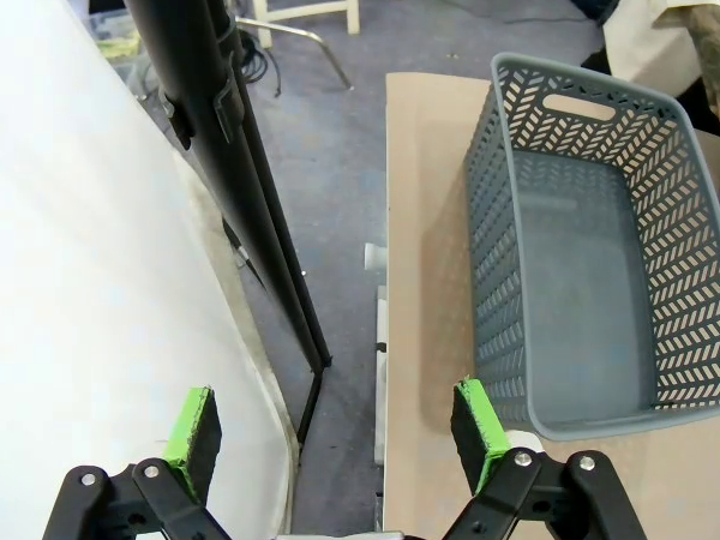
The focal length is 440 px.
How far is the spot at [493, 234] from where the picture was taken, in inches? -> Its depth is about 12.8 in.
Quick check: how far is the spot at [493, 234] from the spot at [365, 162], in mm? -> Roughly 1191 mm.
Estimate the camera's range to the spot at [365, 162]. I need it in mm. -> I'd say 1462 mm.
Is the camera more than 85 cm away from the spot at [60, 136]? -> no
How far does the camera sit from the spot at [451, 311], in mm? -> 380 mm or so.
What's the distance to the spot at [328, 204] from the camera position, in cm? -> I'd say 140.8 cm.
